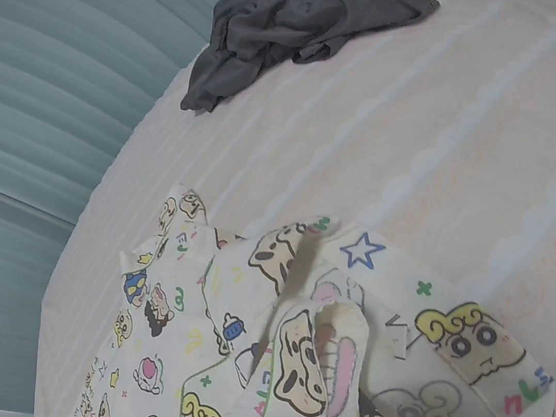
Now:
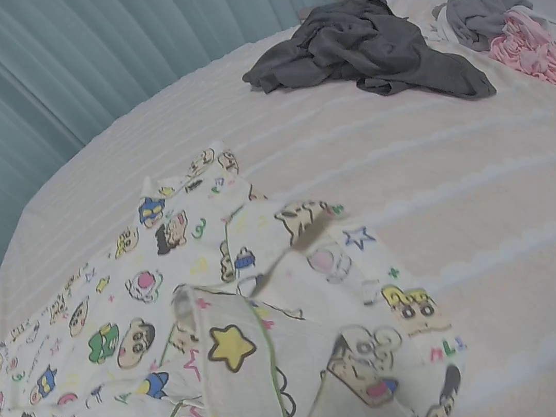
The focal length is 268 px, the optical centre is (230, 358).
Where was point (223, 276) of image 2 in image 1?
[220, 348]
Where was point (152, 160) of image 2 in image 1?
[128, 226]
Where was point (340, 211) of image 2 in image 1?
[326, 225]
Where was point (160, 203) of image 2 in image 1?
[142, 274]
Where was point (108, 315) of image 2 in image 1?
[127, 412]
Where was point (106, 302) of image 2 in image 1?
[121, 398]
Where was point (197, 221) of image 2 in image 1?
[174, 291]
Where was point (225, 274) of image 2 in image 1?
[222, 346]
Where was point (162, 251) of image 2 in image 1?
[154, 331]
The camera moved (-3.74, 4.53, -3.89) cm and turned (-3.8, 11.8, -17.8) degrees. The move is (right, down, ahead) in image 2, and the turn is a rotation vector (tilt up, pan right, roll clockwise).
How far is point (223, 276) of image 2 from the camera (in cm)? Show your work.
Same point in image 1: (220, 348)
Lens distortion: small
Corrected for the turn = (220, 348) rotated by (3.8, -11.8, 17.8) degrees = (171, 318)
Shift in x = 171 - 223 = -52 px
Pixels from centre = 171 - 230 = -59 px
Depth = (focal length * move right - pixels from centre * move ahead) / shift = (268 * (-3.74) - (-59) * (-3.89)) / (-52) = (-1002.32 - 229.51) / (-52) = -1231.83 / (-52) = 23.7 cm
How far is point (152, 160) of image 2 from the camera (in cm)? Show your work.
Same point in image 1: (128, 226)
Lens distortion: too large to triangulate
Depth: about 43.2 cm
